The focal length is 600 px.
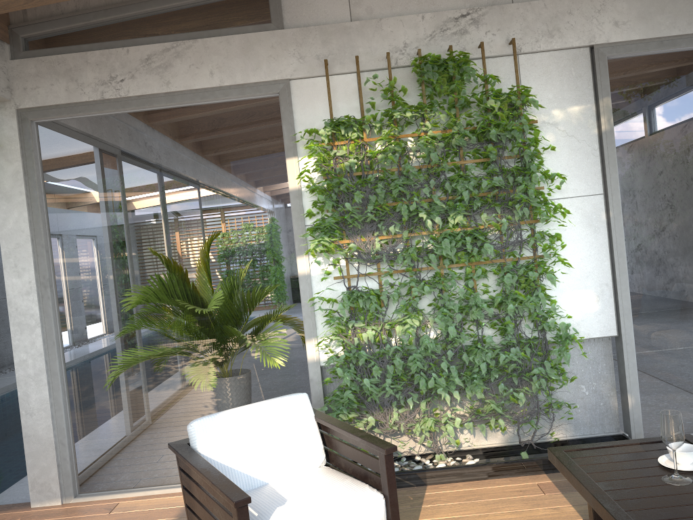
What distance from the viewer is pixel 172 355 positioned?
404 centimetres

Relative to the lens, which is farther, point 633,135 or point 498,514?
point 633,135

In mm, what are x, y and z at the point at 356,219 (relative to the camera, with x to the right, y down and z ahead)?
(63, -261, 3827)

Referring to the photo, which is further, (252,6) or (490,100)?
(252,6)

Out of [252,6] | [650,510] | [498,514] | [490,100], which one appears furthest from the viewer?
[252,6]

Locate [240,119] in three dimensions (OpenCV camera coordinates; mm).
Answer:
(-706, -936, 4000)

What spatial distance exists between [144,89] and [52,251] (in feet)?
4.11

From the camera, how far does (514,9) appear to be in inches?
153

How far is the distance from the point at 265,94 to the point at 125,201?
3.87ft

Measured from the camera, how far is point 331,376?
160 inches

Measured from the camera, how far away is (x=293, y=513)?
2563mm

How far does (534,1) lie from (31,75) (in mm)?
3332

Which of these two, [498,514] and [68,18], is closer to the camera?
[498,514]

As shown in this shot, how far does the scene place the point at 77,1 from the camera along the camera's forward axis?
3.99 meters

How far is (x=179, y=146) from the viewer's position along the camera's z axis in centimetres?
401

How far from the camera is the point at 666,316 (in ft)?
13.1

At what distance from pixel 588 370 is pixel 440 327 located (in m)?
1.14

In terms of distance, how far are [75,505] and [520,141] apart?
3.80 metres

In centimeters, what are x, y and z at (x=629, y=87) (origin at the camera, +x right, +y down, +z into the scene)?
(186, -113, 395)

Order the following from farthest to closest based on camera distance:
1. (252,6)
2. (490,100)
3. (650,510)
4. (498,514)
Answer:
(252,6)
(490,100)
(498,514)
(650,510)

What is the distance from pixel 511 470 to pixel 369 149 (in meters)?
2.17

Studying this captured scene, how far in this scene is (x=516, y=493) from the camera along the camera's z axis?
11.3ft

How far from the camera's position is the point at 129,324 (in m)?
4.04
